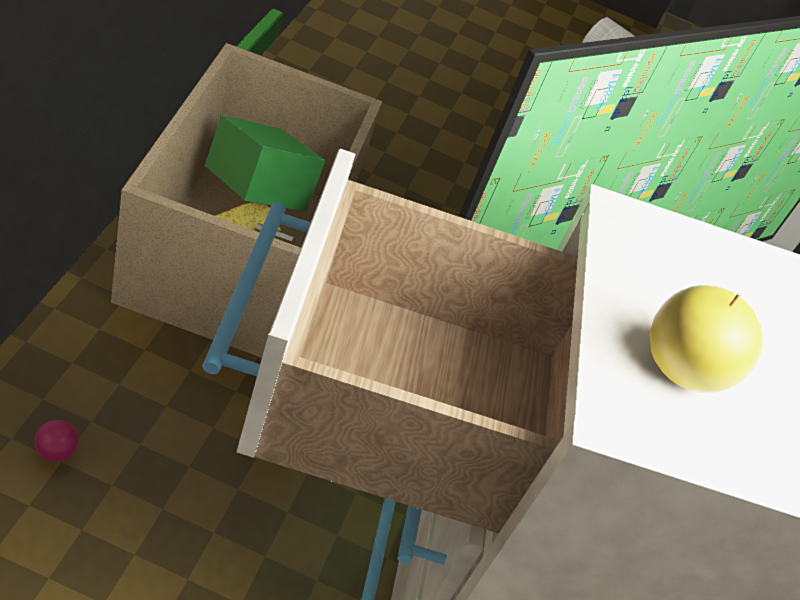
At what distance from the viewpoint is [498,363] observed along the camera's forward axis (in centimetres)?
78.9

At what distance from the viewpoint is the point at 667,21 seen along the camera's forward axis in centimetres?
194.5

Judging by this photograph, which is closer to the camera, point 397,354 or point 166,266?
point 397,354

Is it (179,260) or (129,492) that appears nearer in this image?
(129,492)

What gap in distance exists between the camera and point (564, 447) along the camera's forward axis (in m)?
0.579

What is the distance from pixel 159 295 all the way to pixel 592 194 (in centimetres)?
55.3

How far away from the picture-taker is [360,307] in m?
0.790

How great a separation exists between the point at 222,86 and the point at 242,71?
0.100ft

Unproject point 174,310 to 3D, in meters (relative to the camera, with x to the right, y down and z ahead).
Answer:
(-0.247, 0.012, 1.113)

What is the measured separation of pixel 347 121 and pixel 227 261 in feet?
0.962

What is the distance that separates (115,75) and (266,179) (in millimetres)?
1738

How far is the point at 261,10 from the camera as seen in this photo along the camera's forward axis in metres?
3.070

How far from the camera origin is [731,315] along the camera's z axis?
58.2 cm

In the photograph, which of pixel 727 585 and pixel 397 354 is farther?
pixel 397 354

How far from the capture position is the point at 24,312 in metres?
2.090

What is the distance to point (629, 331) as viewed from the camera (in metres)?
0.639

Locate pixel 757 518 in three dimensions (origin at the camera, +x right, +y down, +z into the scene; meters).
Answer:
(0.204, 0.125, 0.580)
